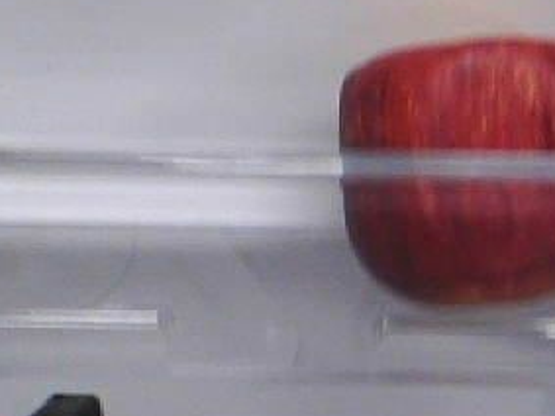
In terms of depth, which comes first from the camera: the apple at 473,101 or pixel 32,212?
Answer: apple at 473,101
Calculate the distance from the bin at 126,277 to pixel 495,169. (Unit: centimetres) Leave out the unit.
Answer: 14.0
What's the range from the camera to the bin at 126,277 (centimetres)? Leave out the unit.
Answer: 29.9
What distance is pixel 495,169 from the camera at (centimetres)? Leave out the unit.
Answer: 19.6
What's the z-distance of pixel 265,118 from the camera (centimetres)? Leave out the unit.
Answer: 28.2
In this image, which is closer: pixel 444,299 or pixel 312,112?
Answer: pixel 444,299
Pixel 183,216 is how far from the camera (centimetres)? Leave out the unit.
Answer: 28.8
